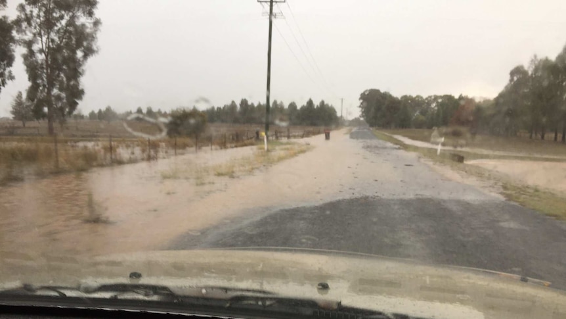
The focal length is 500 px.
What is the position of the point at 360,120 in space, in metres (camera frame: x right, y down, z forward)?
(10.89, -5.47, 70.25)

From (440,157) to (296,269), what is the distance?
24.1m

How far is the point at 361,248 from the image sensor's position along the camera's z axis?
6594mm

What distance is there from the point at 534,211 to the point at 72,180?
12387 mm

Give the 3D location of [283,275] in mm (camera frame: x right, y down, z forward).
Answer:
(3, 928, 3994)

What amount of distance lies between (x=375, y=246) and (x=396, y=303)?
3.62 m

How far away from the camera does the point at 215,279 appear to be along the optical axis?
3.77m

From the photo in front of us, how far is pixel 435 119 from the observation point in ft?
107

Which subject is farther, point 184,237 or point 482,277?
point 184,237

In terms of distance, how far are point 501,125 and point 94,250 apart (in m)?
21.2

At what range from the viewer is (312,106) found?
209ft

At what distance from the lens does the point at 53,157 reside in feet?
57.4

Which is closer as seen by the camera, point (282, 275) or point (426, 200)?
point (282, 275)

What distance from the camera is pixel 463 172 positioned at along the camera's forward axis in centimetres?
1886

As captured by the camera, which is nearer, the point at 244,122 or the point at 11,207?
the point at 11,207

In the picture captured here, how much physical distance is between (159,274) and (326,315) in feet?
4.95

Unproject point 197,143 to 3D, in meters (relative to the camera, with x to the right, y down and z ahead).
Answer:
(-5.43, -1.05, 31.80)

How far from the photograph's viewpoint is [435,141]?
3616 cm

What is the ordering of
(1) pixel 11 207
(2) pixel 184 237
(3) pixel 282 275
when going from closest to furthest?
(3) pixel 282 275 → (2) pixel 184 237 → (1) pixel 11 207

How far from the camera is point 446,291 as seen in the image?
358 cm

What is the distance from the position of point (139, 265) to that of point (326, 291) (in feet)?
5.77

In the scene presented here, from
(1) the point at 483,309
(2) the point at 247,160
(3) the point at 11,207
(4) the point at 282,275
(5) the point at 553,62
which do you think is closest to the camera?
(1) the point at 483,309

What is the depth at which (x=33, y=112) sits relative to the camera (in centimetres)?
1838
